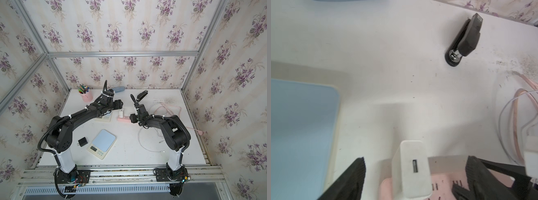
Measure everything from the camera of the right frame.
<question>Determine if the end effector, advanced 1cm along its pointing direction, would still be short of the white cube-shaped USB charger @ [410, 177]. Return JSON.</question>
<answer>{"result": true}</answer>
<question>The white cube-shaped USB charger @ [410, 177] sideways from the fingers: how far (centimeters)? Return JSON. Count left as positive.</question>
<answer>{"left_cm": 0.7}</answer>
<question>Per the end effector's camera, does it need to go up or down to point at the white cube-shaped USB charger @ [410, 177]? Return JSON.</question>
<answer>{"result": "down"}</answer>
